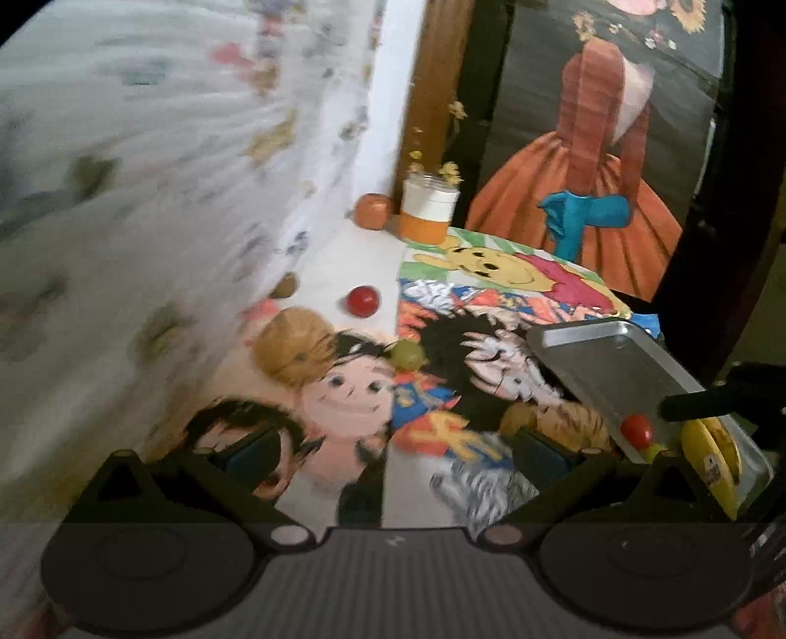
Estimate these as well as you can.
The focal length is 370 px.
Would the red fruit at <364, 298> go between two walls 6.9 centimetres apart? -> Yep.
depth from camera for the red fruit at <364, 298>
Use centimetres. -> 33.5 centimetres.
